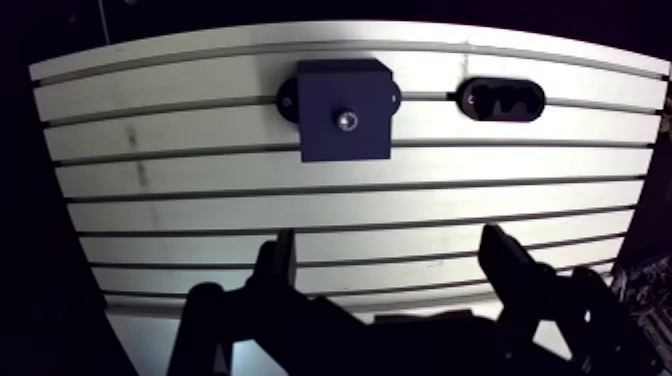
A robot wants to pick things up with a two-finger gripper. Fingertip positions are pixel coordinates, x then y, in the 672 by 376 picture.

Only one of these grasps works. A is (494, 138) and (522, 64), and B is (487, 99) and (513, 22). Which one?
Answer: A

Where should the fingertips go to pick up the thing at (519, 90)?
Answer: [[501, 129], [506, 75]]

